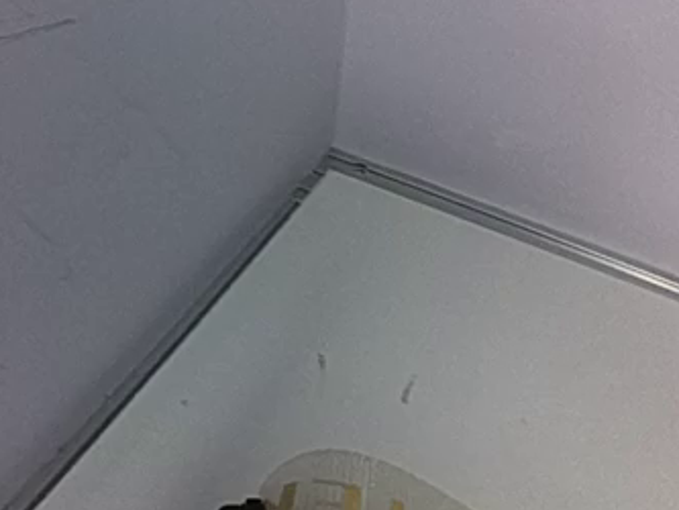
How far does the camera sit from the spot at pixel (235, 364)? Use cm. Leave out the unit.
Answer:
46.7
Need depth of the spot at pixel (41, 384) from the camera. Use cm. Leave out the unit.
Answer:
37.5
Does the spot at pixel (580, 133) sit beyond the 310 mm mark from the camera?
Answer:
yes
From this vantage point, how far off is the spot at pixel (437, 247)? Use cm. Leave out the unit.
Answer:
56.7
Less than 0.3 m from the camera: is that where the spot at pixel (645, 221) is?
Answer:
no
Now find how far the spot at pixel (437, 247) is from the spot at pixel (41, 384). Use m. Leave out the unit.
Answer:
0.327
